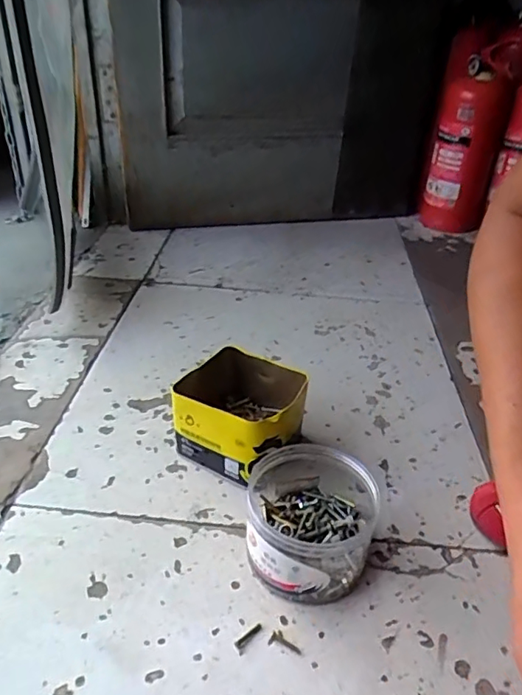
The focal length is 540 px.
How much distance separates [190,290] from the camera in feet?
3.162

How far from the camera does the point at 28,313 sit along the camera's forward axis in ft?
2.868

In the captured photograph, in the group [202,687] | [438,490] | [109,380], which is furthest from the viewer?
[109,380]

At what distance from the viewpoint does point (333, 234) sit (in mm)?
1188

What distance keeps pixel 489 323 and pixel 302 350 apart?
45.4cm

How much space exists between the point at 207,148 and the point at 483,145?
22.84 inches

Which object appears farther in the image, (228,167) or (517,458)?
(228,167)

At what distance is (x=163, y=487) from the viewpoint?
0.577 metres

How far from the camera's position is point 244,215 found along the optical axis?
3.971 ft

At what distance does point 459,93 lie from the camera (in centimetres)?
110.3

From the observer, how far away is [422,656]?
44.0 centimetres

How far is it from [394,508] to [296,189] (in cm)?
80.9

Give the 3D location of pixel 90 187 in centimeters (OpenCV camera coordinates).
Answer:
(-36.2, -33.9, 114.1)

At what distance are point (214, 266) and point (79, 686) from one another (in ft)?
2.463

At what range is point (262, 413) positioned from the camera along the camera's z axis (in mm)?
658

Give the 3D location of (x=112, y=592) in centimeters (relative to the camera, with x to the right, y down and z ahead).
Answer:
(-13.1, 21.6, 47.5)

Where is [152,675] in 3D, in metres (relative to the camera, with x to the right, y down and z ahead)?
(-0.084, 0.254, 0.418)

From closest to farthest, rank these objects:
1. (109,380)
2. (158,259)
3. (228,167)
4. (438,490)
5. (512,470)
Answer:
(512,470) < (438,490) < (109,380) < (158,259) < (228,167)

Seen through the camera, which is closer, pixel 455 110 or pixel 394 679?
pixel 394 679

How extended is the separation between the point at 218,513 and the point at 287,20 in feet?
2.890

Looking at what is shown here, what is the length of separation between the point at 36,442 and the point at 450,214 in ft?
3.191

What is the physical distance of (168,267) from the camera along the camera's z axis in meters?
1.022

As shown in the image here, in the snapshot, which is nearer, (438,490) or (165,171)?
(438,490)
